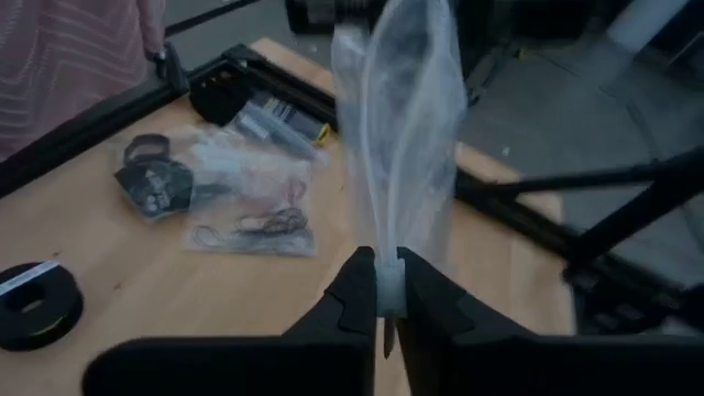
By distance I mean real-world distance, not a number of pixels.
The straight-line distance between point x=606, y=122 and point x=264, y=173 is 384.7 cm.
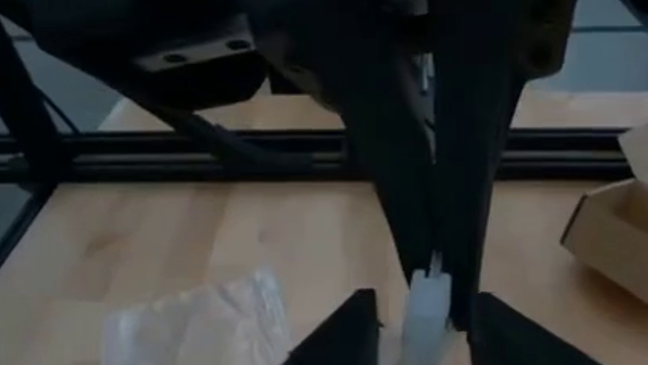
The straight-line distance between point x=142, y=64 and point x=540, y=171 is 48.6 cm.
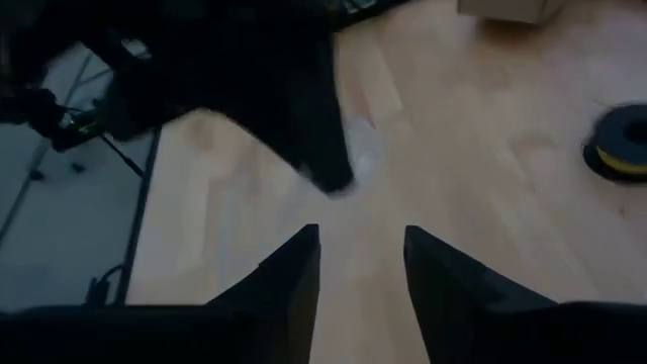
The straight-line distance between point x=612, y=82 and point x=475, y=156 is 16.5 cm.
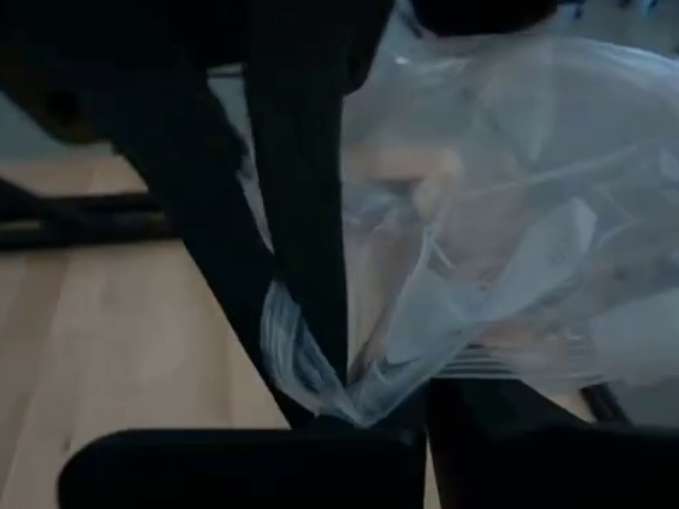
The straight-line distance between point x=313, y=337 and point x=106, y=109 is 4.6 cm.
